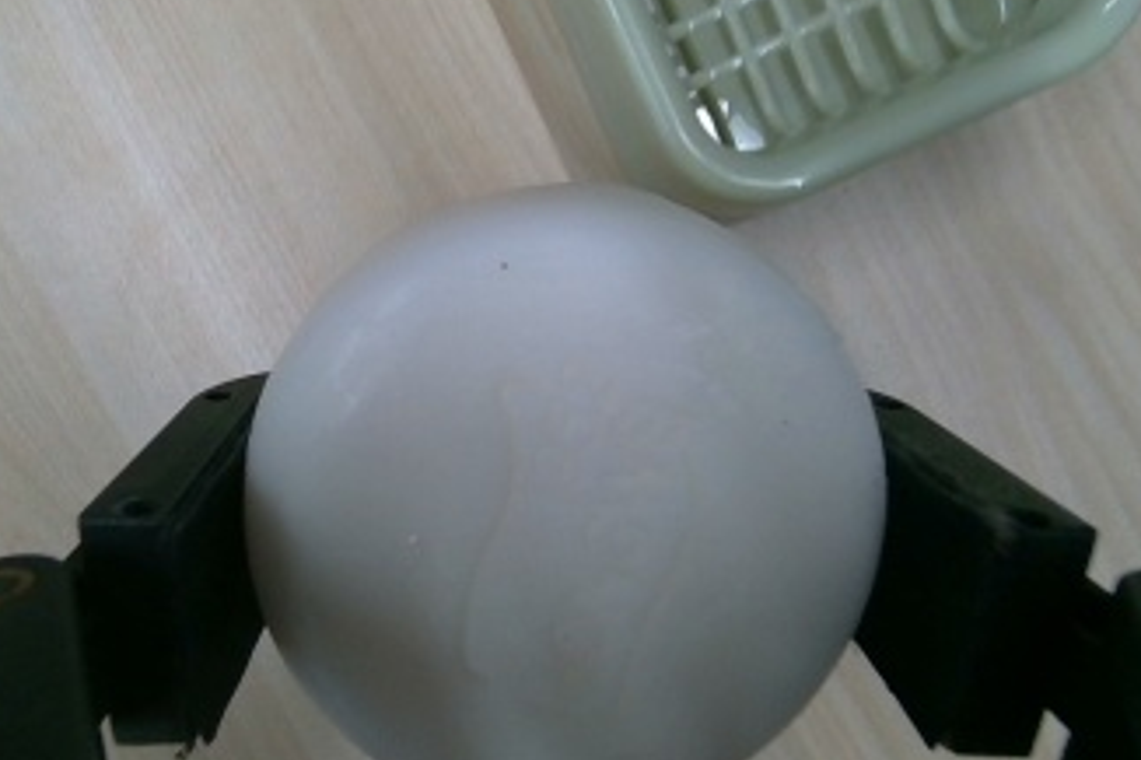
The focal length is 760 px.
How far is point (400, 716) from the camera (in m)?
0.073
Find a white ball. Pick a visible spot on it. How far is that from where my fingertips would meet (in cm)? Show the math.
Where the fingertips would meet: at (524, 408), depth ≈ 11.2 cm
White ball: at (565, 457), depth ≈ 6.6 cm
Forward = object depth - fingertip depth = 6.6 - 11.2 = -4.6 cm
Right of the fingertips ≈ 0.0 cm
Down from the fingertips ≈ 0.2 cm
Distance = √(forward² + right² + down²) = √((-4.6)² + 0.0² + 0.2²) = 4.6 cm
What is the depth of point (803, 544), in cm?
6.9
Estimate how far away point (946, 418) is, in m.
0.162
